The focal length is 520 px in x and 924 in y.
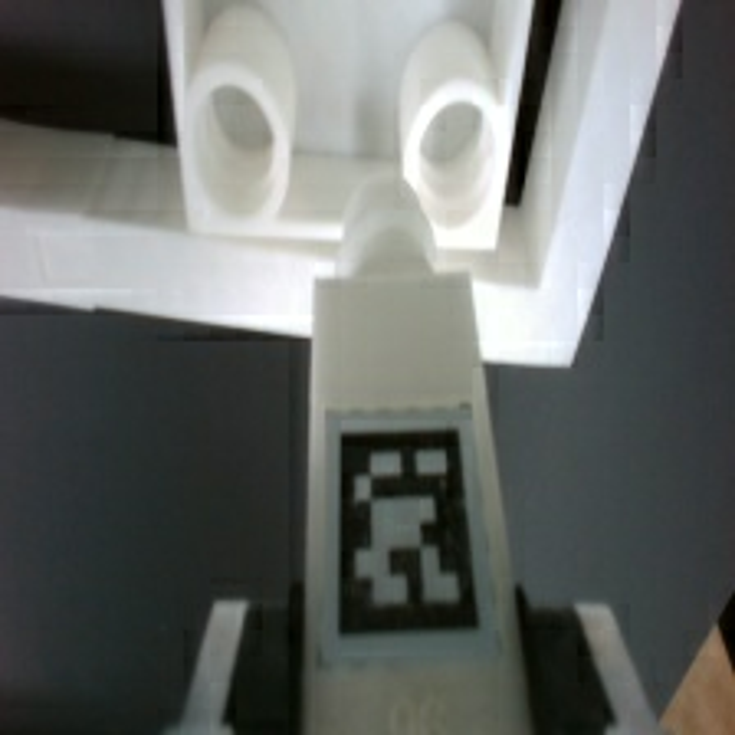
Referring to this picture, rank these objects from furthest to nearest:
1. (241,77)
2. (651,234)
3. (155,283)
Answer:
1. (651,234)
2. (155,283)
3. (241,77)

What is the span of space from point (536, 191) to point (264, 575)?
0.594 ft

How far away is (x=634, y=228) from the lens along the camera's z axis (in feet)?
0.676

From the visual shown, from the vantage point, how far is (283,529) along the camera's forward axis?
0.872 feet

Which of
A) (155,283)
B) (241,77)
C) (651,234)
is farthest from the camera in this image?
(651,234)

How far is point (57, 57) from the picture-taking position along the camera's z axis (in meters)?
0.175

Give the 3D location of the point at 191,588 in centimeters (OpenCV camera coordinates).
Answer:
(-9.8, 7.0, 28.3)

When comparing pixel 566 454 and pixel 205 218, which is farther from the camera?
pixel 566 454

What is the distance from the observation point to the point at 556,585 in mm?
290

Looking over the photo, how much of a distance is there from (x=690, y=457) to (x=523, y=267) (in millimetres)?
133

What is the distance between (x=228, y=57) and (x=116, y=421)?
0.130 m

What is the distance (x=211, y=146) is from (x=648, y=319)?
0.181m

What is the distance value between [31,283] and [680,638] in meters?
0.348

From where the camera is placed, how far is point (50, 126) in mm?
184

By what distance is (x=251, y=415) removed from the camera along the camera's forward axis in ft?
0.775

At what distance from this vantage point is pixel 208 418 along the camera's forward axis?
0.777 ft

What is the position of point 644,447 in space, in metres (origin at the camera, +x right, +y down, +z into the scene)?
(0.131, 0.023, 0.252)

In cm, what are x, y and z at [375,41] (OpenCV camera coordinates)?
(0.1, -6.0, 17.2)

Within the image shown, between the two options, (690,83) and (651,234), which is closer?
(690,83)

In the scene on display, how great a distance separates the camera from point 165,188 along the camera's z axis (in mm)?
178

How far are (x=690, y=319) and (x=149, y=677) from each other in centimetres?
30.8

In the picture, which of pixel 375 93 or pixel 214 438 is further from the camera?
pixel 214 438

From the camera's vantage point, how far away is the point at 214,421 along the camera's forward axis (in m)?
0.237
